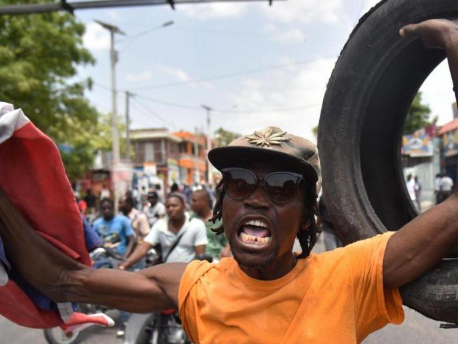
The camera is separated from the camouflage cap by 109 cm.
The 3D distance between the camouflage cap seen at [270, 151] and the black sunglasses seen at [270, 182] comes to 6 cm.
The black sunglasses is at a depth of 111 cm.
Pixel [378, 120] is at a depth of 130 cm.
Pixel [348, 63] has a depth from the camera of 120 cm.
